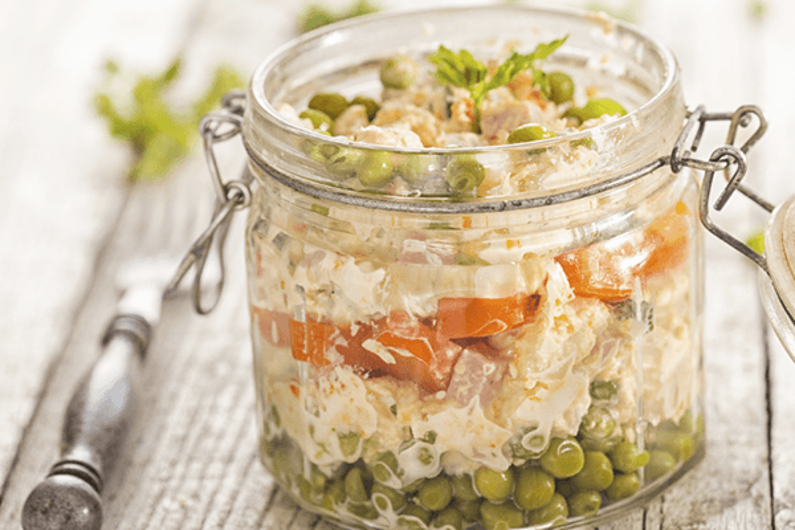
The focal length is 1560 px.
- Which is more close to camera, the green herb garnish located at (159,118) or the diced ham located at (476,376)? Use a full sentence.
- Of the green herb garnish located at (159,118) and the diced ham located at (476,376), the lower depth value goes to the diced ham.
- Give me the depth of the carrot piece located at (380,349). (Unit: m) Use a full sentence.
- Along the camera's viewing axis, the carrot piece located at (380,349) is 0.292 metres out.
- Give me the range from the camera to the metal clasp located at (224,199). (Unit: m) Use a full sentence.
- The camera's distance to the metal clasp located at (224,199) comes out to 0.325 metres.
- Quick check: how far is the diced ham located at (476,376) from the green pea located at (595,110)? (Unit: m) Use a full sentence.
- The segment joining the diced ham located at (476,376) and the green pea located at (595,110) has a length of 0.062 metres.
- Which is at a greater distance from the camera, the spot at pixel (131,90) or the green pea located at (595,110)? Use a full sentence.
- Measured from the camera, the farther of the spot at pixel (131,90) and the green pea located at (595,110) is the spot at pixel (131,90).
- Could you estimate how far the spot at pixel (235,378) is from the camera? (Unit: m) Use a full sentence.
- The depth of the spot at pixel (235,378) is 0.374 metres.
- Estimate how far the metal clasp located at (224,199) lies from the carrot piece located at (380,349) in the physical scene. (Unit: m) Use a full sentence.
- The direct distance between the carrot piece located at (380,349) and the metal clasp located at (224,199) works out to 0.055 metres.
